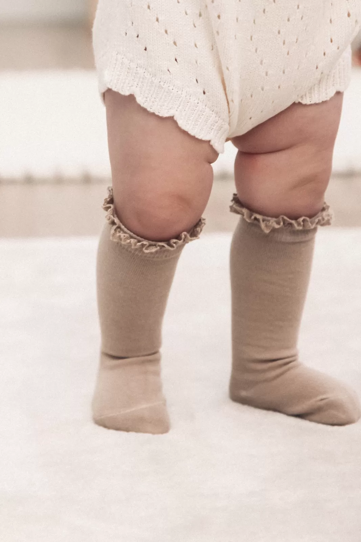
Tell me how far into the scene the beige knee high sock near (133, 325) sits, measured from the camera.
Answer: Approximately 78.4 cm.
